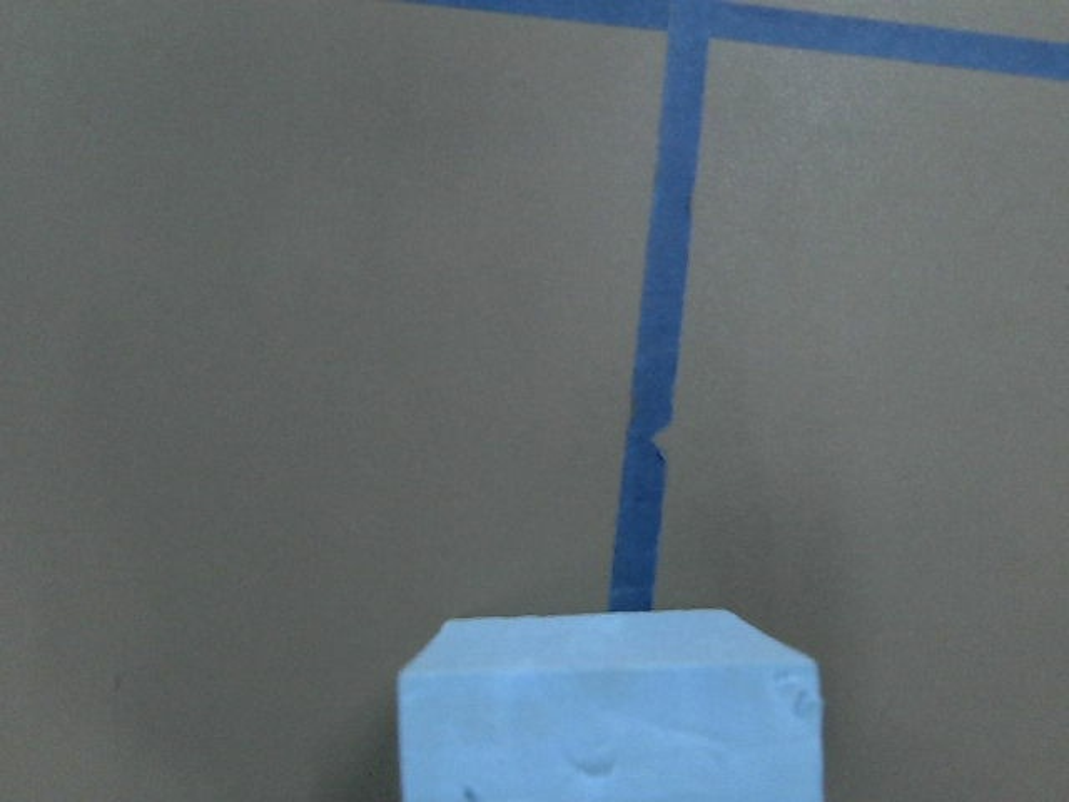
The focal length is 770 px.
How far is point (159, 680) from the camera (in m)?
0.17
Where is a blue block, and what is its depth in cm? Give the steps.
Position in the image: (677, 705)
Opposite edges: (400, 705), (820, 705)
Size in the image = 820 - 400 = 420 px
Real size ≈ 5.8 cm
Depth = focal length × real size / size in the image = 770 × 5.8 / 420 = 10.6 cm
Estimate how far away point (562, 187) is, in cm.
18.1
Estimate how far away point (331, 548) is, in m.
0.17
